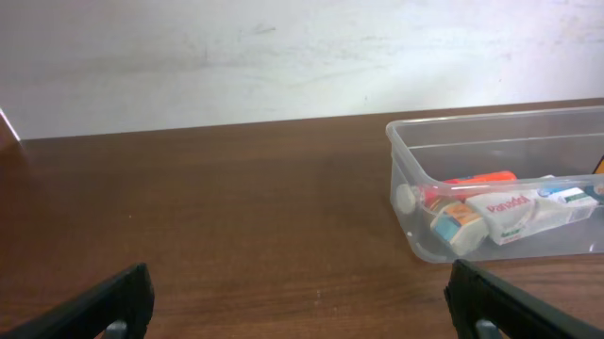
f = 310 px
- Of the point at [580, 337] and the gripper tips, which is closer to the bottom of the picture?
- the point at [580, 337]
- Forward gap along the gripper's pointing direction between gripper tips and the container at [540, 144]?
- 26.5 cm
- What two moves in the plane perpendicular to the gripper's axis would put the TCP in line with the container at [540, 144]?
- 28.1 cm to the right / 5.8 cm down
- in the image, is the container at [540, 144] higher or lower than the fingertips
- higher
